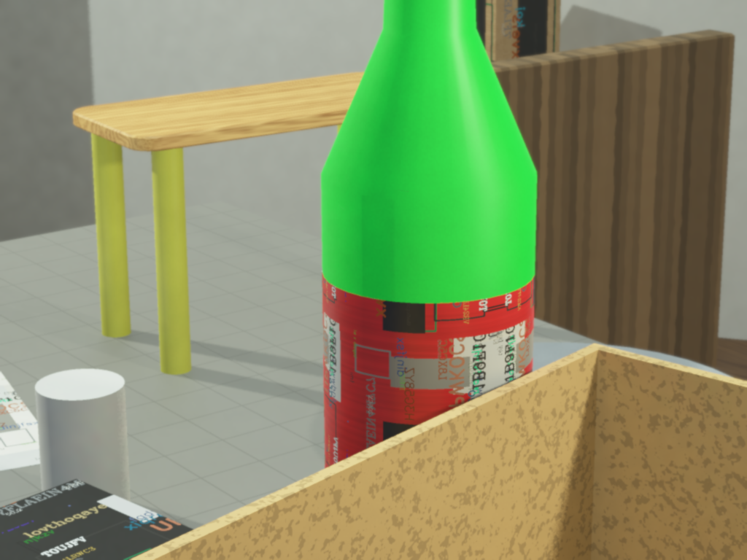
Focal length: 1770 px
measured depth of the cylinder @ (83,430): 76.2 centimeters.
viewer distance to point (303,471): 83.7 centimeters.
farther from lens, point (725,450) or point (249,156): Point (249,156).
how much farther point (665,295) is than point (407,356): 221.3 centimeters.
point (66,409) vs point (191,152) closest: Point (66,409).
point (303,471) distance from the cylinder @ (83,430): 12.1 centimeters.
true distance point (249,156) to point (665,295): 148.1 centimeters.
